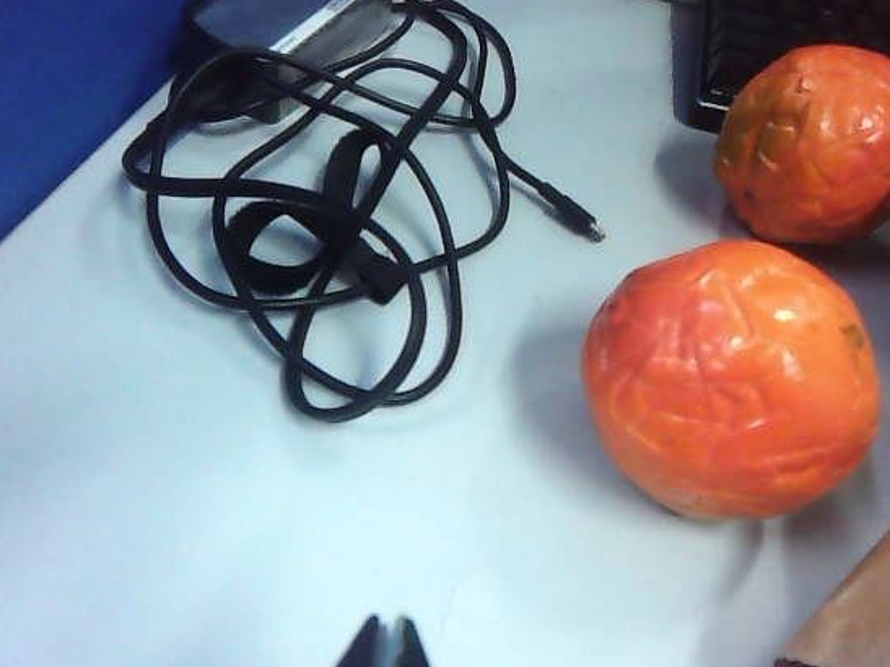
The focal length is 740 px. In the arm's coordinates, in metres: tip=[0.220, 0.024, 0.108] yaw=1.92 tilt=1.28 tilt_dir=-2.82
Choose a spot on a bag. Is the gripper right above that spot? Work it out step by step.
Bag: at (887, 625)
Spot straight below the gripper: below the picture
Error right in the picture: about 0.106 m
Error up in the picture: about 0.028 m
Picture right, in the arm's axes = (cos(yaw), sin(yaw)) = (cos(1.92), sin(1.92)) = (-0.342, 0.940)
Picture up, in the arm's axes = (-sin(yaw), cos(yaw)) = (-0.940, -0.342)
Move = error right * picture right + error up * picture up = 0.106 * (-0.342, 0.940) + 0.028 * (-0.940, -0.342) = (-0.063, 0.090) m
Target = tip + move = (0.220, 0.024) + (-0.063, 0.090) = (0.157, 0.114) m
Distance to move = sqrt((-0.063)^2 + 0.090^2) = 0.110 m
Lined up (within 0.02 m)? 0.110 >= 0.02, so no
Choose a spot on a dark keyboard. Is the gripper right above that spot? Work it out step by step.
Dark keyboard: at (791, 7)
Spot straight below the gripper: below the picture
Error right in the picture: about 0.176 m
Error up in the picture: about 0.347 m
Picture right, in the arm's axes = (cos(yaw), sin(yaw)) = (cos(1.92), sin(1.92)) = (-0.342, 0.940)
Picture up, in the arm's axes = (-sin(yaw), cos(yaw)) = (-0.940, -0.342)
Move = error right * picture right + error up * picture up = 0.176 * (-0.342, 0.940) + 0.347 * (-0.940, -0.342) = (-0.386, 0.047) m
Target = tip + move = (0.220, 0.024) + (-0.386, 0.047) = (-0.166, 0.071) m
Distance to move = sqrt((-0.386)^2 + 0.047^2) = 0.389 m
Lined up (within 0.02 m)? 0.389 >= 0.02, so no
